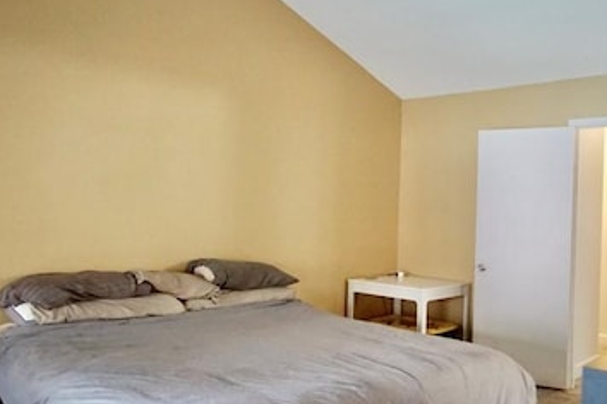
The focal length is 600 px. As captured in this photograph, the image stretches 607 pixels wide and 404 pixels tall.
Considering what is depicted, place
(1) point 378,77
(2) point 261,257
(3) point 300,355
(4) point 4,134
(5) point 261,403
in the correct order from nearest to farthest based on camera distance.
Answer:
1. (5) point 261,403
2. (3) point 300,355
3. (4) point 4,134
4. (2) point 261,257
5. (1) point 378,77

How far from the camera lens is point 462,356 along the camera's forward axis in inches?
105

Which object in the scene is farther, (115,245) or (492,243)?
(492,243)

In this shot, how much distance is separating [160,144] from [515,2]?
7.88 feet

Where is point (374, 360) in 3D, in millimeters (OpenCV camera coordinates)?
(322, 709, 2627)

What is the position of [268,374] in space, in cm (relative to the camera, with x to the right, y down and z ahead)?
(-13, 70, 243)

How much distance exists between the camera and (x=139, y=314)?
3380 millimetres

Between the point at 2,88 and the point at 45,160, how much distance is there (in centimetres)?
41

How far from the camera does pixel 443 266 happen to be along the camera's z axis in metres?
5.08

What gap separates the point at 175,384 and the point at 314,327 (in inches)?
44.3

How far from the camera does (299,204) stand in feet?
15.2

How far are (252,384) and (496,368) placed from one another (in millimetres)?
1156

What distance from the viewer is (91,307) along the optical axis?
130 inches

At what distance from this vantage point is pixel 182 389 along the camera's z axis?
2.24 metres

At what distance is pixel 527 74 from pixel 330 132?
62.7 inches

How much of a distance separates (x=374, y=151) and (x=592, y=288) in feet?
6.97

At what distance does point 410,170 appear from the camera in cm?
536

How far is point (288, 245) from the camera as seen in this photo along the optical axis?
4564 mm

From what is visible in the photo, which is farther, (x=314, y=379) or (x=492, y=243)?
(x=492, y=243)

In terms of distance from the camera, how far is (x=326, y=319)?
3554 mm

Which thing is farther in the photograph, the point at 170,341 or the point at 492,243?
the point at 492,243

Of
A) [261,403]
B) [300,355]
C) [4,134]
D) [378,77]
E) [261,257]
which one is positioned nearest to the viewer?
[261,403]

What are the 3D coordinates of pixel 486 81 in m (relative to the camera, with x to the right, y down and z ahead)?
(1.47, -0.97, 4.67)
